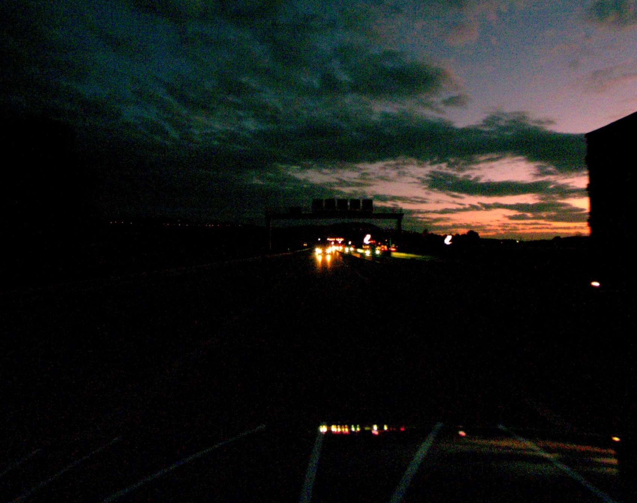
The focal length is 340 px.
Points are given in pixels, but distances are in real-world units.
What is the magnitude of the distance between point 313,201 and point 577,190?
46117 millimetres

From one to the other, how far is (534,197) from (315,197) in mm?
42693

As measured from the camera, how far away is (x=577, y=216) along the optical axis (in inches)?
310

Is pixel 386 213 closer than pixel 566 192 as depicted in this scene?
No

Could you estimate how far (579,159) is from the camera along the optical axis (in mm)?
7757

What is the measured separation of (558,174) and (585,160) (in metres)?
0.95

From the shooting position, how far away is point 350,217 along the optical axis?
52.8 m

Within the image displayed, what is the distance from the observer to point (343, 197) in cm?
5329

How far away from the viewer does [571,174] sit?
802 centimetres

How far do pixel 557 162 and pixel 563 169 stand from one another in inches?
13.8

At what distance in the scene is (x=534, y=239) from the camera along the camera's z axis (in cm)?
948

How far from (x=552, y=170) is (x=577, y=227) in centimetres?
169

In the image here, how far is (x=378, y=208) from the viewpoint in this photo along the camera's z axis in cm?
5194

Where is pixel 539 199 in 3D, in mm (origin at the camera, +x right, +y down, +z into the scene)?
(6015, -1401, 9211)

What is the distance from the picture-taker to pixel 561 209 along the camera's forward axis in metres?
8.40

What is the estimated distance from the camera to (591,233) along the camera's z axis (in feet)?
24.6

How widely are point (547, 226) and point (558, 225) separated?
385 millimetres

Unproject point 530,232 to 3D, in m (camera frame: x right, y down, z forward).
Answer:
(6.06, -0.55, 9.69)

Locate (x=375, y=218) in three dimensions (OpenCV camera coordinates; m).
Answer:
(8.91, -5.15, 52.76)
